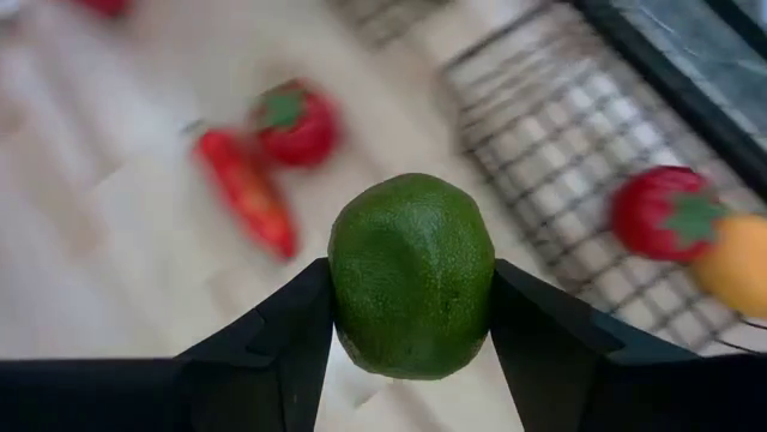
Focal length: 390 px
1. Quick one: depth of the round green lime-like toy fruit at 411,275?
8.4 cm
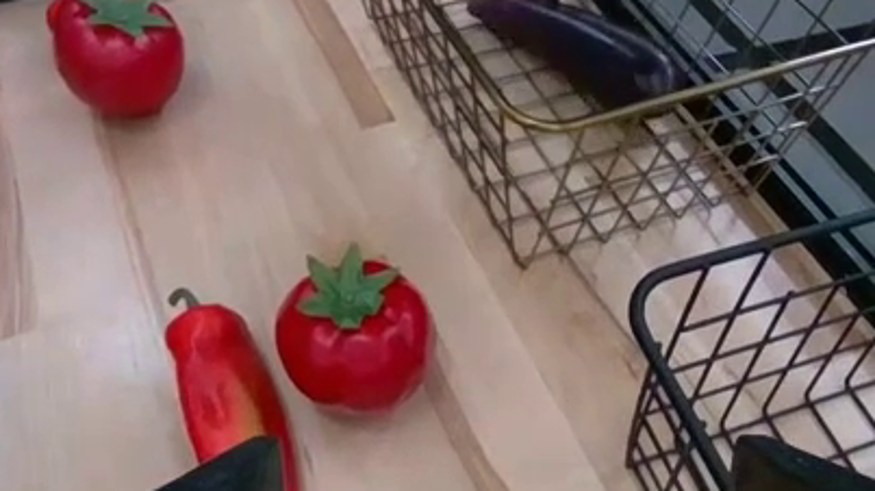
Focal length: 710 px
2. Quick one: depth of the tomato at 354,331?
28.7 cm
